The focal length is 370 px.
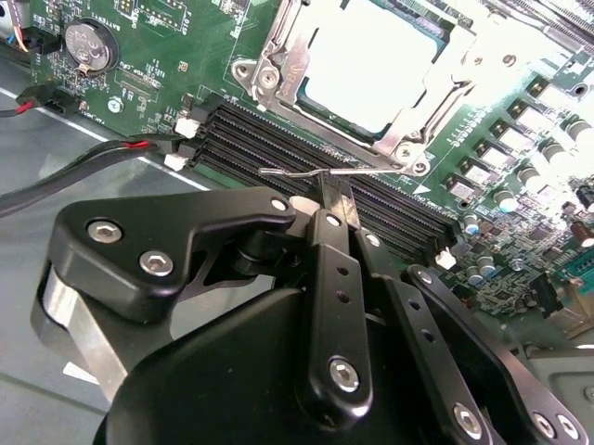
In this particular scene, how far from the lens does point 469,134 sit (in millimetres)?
163

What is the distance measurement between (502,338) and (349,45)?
7.62 inches

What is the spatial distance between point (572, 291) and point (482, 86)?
12.7cm

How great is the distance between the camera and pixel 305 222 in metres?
0.12

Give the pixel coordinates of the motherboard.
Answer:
(217, 42)

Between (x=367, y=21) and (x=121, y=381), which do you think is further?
(x=367, y=21)

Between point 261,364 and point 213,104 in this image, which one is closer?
point 261,364

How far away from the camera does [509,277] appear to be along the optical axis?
21.0 cm

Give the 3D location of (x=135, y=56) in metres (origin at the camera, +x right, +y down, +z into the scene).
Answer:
(-0.073, -0.075, 0.167)

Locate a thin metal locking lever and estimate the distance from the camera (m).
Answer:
[288, 174], 0.185 m

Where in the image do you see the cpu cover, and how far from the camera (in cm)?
(274, 56), 15.1 cm

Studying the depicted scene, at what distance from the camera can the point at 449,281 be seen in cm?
21.9

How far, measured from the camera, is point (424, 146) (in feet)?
0.54

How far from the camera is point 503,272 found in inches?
8.20

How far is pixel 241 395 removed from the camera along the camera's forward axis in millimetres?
60

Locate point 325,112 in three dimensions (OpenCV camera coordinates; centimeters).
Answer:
(1.3, -4.8, 16.4)

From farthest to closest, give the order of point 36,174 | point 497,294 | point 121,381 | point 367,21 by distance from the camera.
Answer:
1. point 497,294
2. point 36,174
3. point 367,21
4. point 121,381

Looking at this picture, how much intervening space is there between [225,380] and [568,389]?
172 millimetres

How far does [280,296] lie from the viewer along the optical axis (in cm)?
8.6

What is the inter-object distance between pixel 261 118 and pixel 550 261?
0.17m
